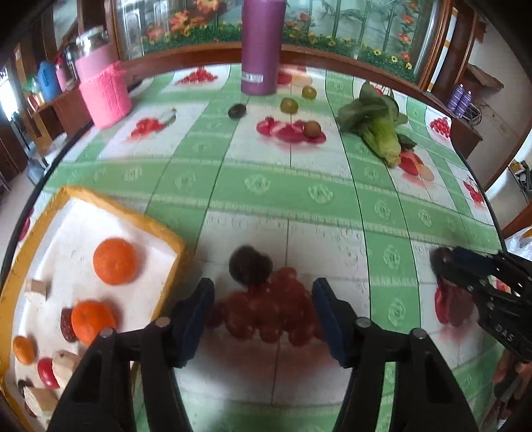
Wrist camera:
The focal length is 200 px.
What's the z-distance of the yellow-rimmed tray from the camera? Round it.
0.11 metres

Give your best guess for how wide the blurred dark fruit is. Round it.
0.03 metres

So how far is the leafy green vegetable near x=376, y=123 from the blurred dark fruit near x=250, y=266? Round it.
0.23 metres

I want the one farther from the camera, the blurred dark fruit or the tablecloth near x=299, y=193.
the tablecloth

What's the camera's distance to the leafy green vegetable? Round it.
0.20 metres

